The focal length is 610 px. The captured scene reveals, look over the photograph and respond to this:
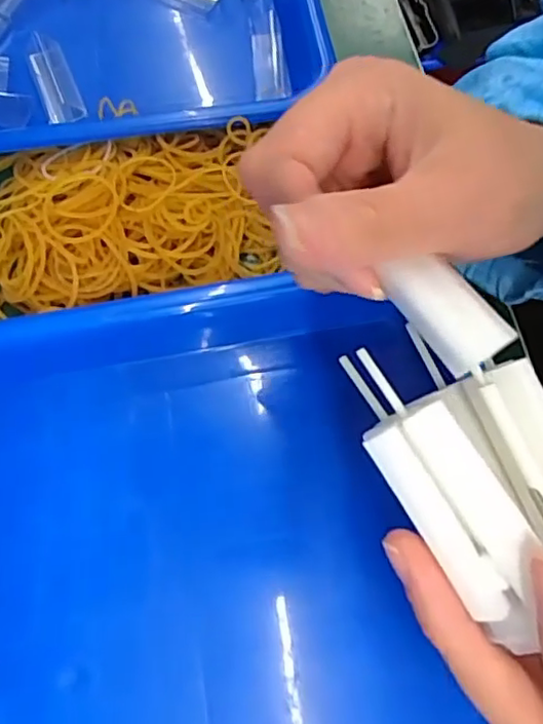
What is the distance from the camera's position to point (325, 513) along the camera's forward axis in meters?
0.256

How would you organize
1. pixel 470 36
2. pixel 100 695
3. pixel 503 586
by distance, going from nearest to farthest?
pixel 503 586 < pixel 100 695 < pixel 470 36

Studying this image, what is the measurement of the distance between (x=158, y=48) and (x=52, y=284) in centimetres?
15.3

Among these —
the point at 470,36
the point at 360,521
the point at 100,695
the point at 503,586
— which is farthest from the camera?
the point at 470,36

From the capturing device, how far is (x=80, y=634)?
0.238m

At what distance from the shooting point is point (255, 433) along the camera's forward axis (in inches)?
10.30

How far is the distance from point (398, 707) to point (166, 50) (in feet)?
1.002

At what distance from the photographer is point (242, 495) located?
10.14 inches

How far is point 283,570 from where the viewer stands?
0.250 meters

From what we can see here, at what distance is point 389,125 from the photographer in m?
0.157

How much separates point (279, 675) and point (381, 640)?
0.120ft

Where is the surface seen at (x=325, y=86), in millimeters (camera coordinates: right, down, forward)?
(15, -76, 159)

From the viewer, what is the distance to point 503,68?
21.5cm

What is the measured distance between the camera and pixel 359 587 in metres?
0.249

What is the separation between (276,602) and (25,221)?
184 millimetres

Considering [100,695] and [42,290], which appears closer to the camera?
[100,695]

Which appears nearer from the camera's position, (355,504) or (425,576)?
(425,576)

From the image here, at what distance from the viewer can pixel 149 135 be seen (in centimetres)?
27.4

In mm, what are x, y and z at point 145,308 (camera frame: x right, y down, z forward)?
(-51, -23, 244)

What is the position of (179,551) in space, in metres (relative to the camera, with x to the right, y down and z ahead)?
(-0.037, 0.068, 0.250)

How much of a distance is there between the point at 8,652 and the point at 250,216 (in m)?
0.191

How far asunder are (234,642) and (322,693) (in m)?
0.032
